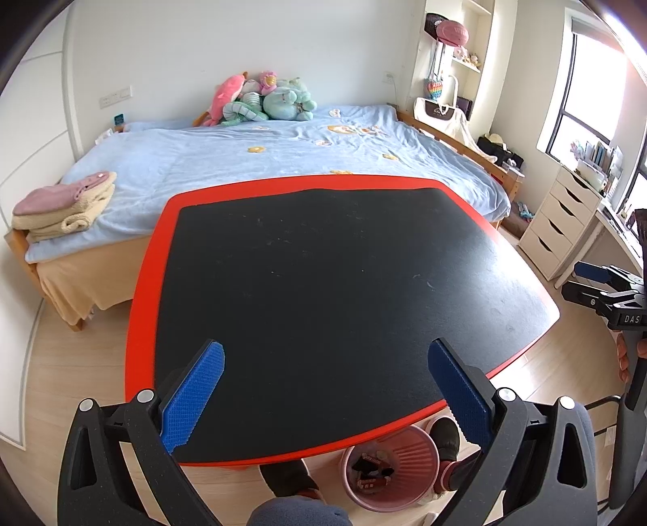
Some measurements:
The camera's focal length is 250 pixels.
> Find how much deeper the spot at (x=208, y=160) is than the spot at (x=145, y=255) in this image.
Roughly 41.3cm farther from the camera.
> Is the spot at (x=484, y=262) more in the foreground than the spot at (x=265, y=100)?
yes
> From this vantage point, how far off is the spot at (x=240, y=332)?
About 27.5cm from the camera.
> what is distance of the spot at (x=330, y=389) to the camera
The depth is 24.2cm.
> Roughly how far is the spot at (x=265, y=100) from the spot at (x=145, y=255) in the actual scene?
Around 117.0cm.
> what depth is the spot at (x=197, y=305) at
29.1cm, roughly.
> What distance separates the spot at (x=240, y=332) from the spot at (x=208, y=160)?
Estimated: 74.8cm.
